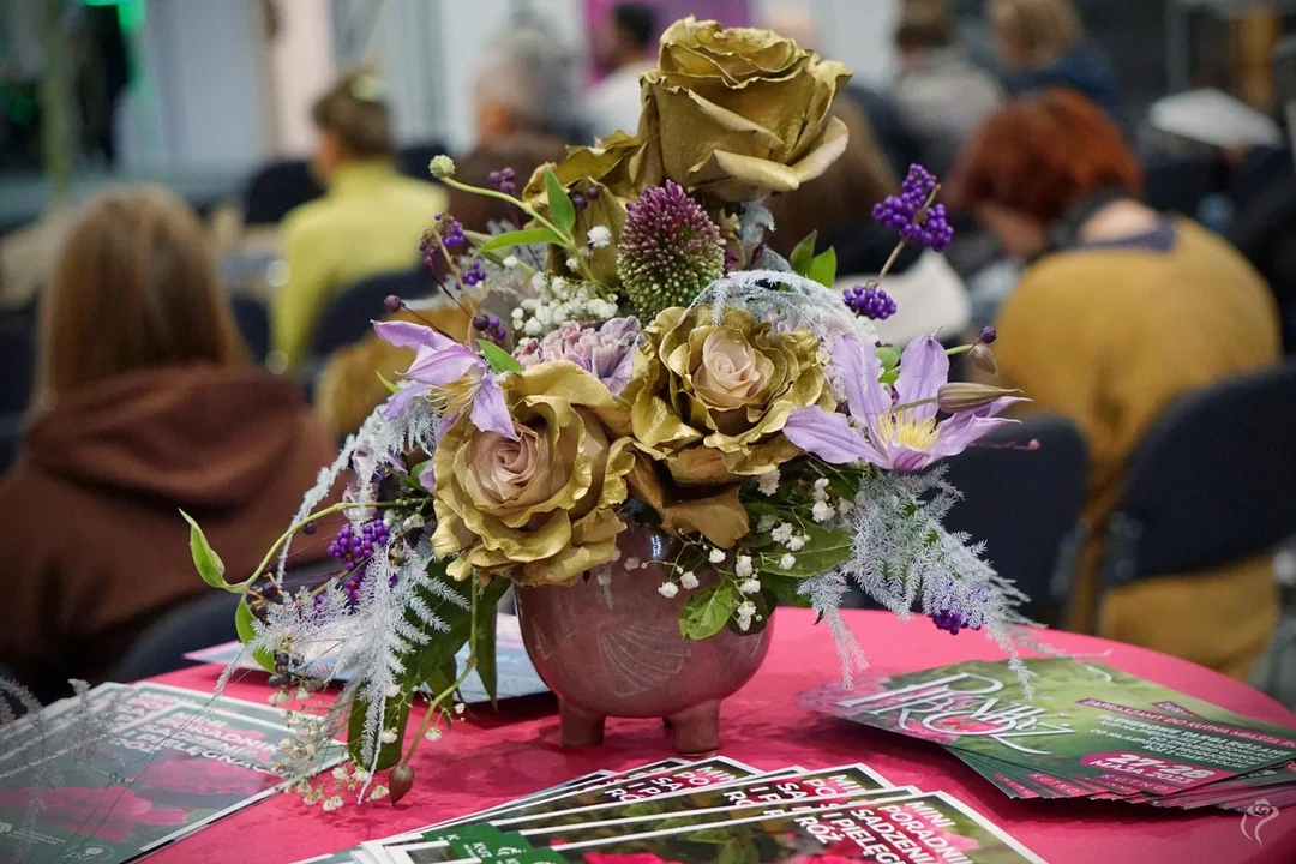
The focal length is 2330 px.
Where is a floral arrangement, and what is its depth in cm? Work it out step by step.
Pixel: (637, 413)
Opposite edges: (275, 679), (936, 186)
Size in the image = √((936 - 275)² + (679 - 186)²) = 825 px
Physical size ≈ 45.5 cm
Distance = focal length × physical size / size in the image = 2330 × 45.5 / 825 = 128.5 cm
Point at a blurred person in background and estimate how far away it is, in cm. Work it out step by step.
Pixel: (1120, 343)
Opposite edges: (1048, 90), (1224, 670)
Size in the image = √((1224 - 1048)² + (670 - 90)²) = 606 px
Physical size ≈ 68.6 cm
Distance = focal length × physical size / size in the image = 2330 × 68.6 / 606 = 263.8 cm
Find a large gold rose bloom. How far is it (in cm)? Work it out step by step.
Pixel: (717, 411)
Opposite edges: (670, 527), (754, 318)
Size in the image = √((754 - 670)² + (527 - 318)²) = 225 px
Physical size ≈ 12.1 cm
Distance = focal length × physical size / size in the image = 2330 × 12.1 / 225 = 125.3 cm
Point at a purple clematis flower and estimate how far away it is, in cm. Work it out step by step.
Pixel: (889, 421)
Opposite edges: (789, 419), (1021, 401)
Size in the image = √((1021 - 789)² + (419 - 401)²) = 233 px
Physical size ≈ 12.7 cm
Distance = focal length × physical size / size in the image = 2330 × 12.7 / 233 = 127.0 cm
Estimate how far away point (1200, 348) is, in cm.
258.0
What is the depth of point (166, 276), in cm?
216.7
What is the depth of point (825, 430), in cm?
124.4
